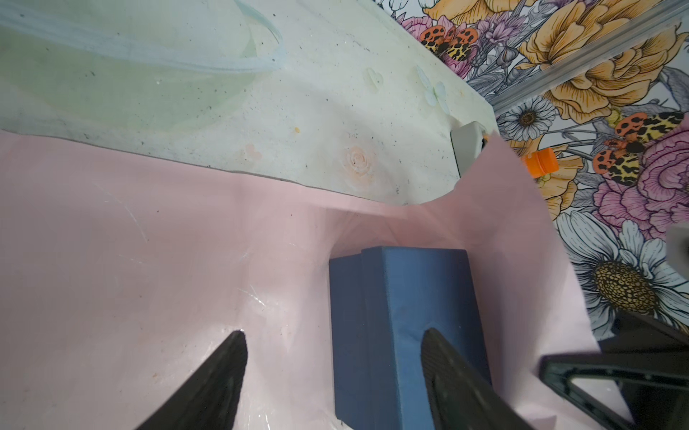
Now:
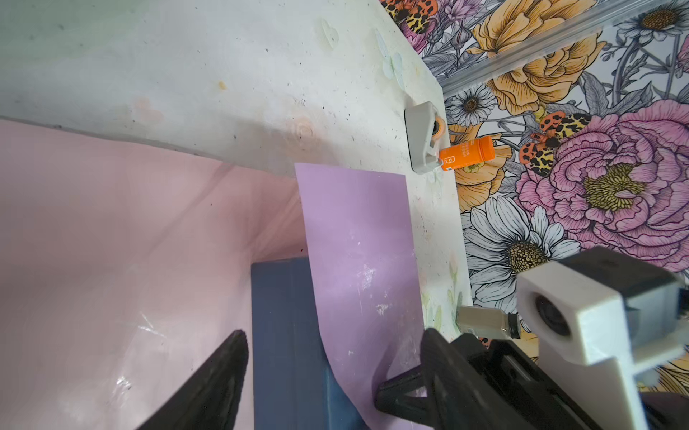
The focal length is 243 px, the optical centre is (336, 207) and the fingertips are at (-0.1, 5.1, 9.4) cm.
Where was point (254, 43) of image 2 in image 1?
[318, 96]
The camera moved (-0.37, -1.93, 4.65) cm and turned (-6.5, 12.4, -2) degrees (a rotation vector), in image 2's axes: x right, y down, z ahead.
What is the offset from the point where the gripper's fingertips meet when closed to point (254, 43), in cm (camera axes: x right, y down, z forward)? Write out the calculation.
Match in image 1: (318, 96)
Lens distortion: small
With the camera's turn undone = (318, 96) rotated by (6.5, -12.4, 2) degrees = (265, 54)
Disparity in x = 265 − 254 = 11 px
Pixels from centre = 265 − 336 = -71 px
Depth = (focal length × move right − pixels from centre × move ahead) ÷ disparity = (243 × (-0.37) − (-71) × 4.65) ÷ 11 = (-89.91 − (-330.15)) ÷ 11 = 240.24 ÷ 11 = 21.8 cm
Right of the camera ≈ -7.3 cm
Down from the camera ≈ -13.8 cm
From the fingertips = (right, down, depth) − fingertips = (-7.3, -13.8, 21.8) − (-0.1, 5.1, 9.4) = (-7.2, -18.9, 12.4) cm
Between the fingers? no
